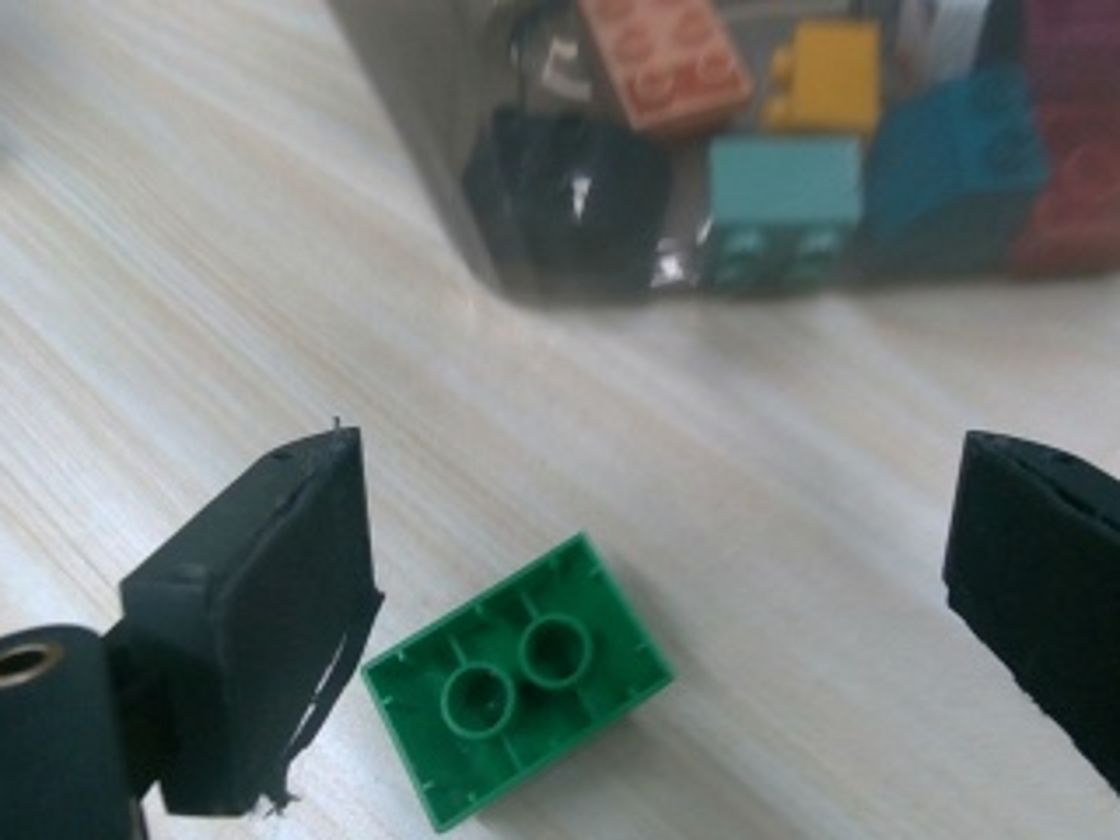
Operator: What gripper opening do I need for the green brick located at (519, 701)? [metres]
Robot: 0.03 metres wide.
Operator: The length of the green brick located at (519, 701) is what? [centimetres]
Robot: It's 5 centimetres long.
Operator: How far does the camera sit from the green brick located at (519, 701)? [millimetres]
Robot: About 138 millimetres.
